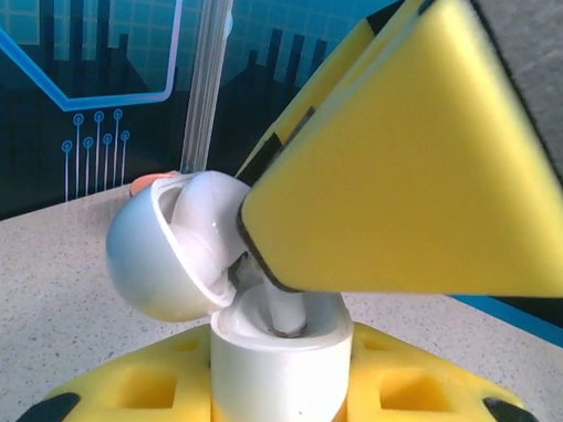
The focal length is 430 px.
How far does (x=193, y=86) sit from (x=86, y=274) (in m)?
0.434

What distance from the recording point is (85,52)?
58.8 cm

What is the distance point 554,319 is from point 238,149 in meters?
0.595

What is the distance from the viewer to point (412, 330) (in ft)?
1.792

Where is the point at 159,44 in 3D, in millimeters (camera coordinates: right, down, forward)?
(-202, -276, 697)

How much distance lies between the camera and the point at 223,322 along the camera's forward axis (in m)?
0.062

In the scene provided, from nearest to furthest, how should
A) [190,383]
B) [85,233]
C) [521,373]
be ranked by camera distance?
[190,383] < [521,373] < [85,233]

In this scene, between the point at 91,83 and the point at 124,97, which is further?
the point at 124,97

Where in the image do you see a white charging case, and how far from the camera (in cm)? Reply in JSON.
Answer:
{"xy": [280, 370], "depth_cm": 5.5}

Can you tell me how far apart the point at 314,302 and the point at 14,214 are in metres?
0.642

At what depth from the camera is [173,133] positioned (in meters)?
0.813

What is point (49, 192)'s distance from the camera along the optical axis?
625 millimetres

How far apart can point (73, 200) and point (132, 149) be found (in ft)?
0.437

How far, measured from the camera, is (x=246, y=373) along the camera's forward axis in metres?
0.056

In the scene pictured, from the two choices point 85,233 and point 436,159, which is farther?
point 85,233

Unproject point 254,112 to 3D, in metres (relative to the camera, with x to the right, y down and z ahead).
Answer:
(-0.050, -0.185, 0.796)

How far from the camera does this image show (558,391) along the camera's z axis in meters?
0.503

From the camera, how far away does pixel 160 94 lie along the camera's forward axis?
0.744 m
